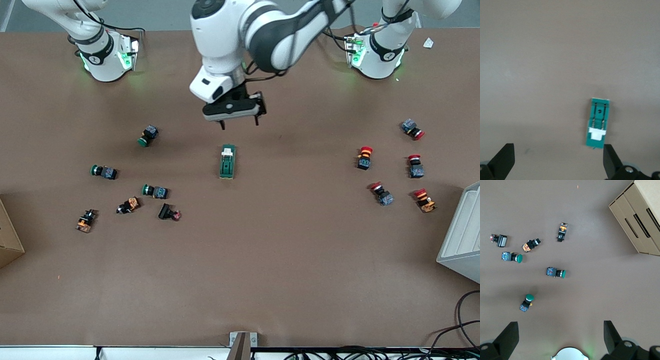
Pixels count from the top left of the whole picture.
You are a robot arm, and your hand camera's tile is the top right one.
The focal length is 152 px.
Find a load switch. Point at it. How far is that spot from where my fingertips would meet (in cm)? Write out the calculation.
Where the fingertips would meet: at (558, 152), depth ≈ 16.4 cm
Load switch: at (598, 122), depth ≈ 35.7 cm
Ahead = object depth − fingertip depth = 35.7 − 16.4 = 19.3 cm
Right of the fingertips ≈ 8.2 cm
Down from the fingertips ≈ 0.2 cm
Total distance = √(ahead² + right² + down²) = √(19.3² + 8.2² + 0.2²) = 21.0 cm
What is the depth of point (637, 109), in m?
0.388
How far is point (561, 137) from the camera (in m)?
0.412
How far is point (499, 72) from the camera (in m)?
0.444
